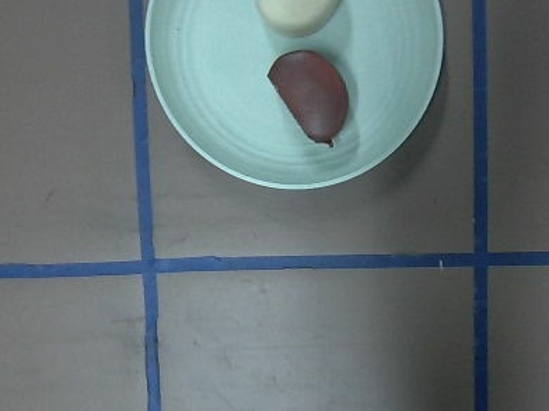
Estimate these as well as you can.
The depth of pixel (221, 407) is 481 millimetres.
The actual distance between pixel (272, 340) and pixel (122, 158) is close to 171 millimetres.
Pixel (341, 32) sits 461 millimetres from the camera.
